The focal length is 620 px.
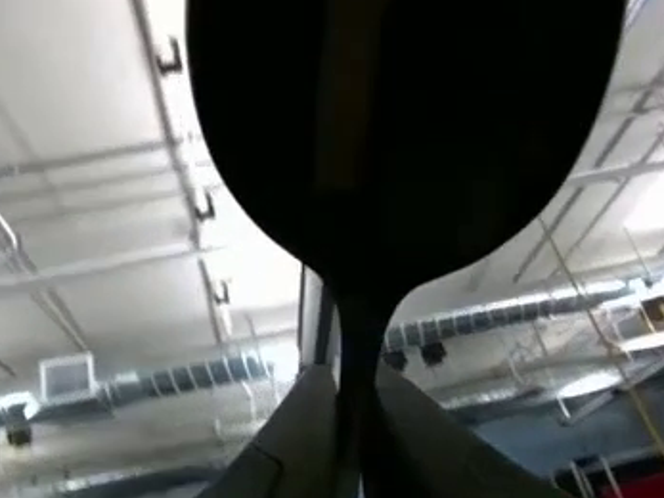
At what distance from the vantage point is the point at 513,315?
361.8cm

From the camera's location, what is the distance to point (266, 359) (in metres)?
3.260

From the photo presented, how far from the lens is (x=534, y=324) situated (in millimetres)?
3875

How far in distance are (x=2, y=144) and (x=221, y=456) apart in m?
2.633

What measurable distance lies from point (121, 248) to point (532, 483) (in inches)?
102.94

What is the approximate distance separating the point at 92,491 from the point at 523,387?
2.905 metres

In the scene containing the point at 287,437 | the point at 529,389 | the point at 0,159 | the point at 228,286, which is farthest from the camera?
the point at 529,389

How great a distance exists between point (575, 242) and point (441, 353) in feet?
3.362

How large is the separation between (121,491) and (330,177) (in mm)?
4304

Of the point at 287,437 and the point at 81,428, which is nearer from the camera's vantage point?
the point at 287,437

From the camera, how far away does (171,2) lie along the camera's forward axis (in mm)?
1674

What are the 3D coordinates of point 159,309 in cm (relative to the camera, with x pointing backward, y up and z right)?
(-293.4, -29.5, -84.3)

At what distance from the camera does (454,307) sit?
350.0cm

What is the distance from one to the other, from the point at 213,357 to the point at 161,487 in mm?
1298

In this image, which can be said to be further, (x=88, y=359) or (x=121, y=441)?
(x=121, y=441)

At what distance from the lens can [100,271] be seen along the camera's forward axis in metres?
2.550

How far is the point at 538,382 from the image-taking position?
425.7 centimetres

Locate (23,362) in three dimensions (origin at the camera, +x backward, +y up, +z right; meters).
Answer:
(-2.972, -0.577, -1.567)

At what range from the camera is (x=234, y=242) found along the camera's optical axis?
8.754ft

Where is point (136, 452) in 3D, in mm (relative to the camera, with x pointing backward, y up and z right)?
(-3816, -1316, -1264)

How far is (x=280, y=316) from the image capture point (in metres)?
3.324

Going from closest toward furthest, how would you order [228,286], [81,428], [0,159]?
[0,159]
[228,286]
[81,428]

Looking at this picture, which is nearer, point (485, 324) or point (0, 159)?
point (0, 159)
